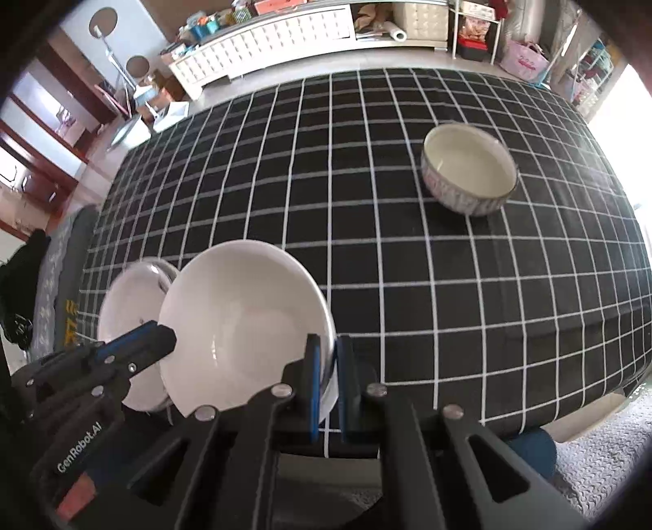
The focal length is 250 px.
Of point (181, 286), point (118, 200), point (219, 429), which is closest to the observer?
point (219, 429)

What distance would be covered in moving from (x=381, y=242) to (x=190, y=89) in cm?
186.0

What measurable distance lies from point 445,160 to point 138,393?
45.1cm

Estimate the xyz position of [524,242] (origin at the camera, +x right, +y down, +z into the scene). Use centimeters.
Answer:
(22.6, -3.9, 21.7)

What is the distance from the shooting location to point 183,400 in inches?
4.63

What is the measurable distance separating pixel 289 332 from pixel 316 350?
52 mm

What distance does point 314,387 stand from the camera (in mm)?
83

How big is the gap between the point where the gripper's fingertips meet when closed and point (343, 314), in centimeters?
11.0

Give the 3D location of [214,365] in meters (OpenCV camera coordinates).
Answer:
(-0.076, 0.060, 0.150)

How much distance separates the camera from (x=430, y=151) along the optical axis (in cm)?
22.1

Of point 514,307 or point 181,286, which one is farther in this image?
point 514,307

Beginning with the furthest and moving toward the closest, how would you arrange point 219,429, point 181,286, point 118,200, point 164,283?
point 118,200, point 164,283, point 181,286, point 219,429

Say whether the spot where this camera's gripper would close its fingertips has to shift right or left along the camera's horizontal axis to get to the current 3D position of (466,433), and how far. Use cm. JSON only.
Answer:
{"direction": "right", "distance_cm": 4.0}

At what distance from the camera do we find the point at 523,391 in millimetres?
176

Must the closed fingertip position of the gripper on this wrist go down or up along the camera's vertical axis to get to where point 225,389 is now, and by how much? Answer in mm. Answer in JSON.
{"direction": "down", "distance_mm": 37}

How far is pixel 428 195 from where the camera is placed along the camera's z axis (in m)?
0.255

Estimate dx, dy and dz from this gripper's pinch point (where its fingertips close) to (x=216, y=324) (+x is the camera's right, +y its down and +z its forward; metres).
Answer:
(-0.077, -0.003, 0.028)

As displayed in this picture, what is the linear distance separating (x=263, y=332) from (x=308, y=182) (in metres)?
0.203

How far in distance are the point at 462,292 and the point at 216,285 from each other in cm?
21.7

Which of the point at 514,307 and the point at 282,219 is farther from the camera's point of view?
the point at 282,219

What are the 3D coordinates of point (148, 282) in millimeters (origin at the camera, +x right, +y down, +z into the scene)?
(-229, 8, 260)

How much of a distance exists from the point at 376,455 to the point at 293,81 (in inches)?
23.20

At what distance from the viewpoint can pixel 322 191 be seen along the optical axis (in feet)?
0.924

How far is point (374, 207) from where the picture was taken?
0.263 meters

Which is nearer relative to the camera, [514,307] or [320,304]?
[320,304]

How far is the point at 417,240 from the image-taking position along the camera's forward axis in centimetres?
24.4

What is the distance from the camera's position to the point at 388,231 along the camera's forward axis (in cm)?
25.2
